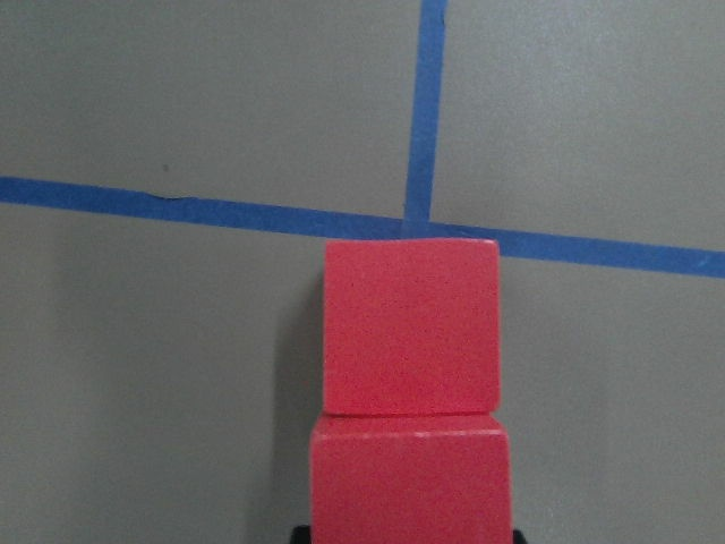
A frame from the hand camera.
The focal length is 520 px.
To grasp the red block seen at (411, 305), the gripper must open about 5 centimeters.
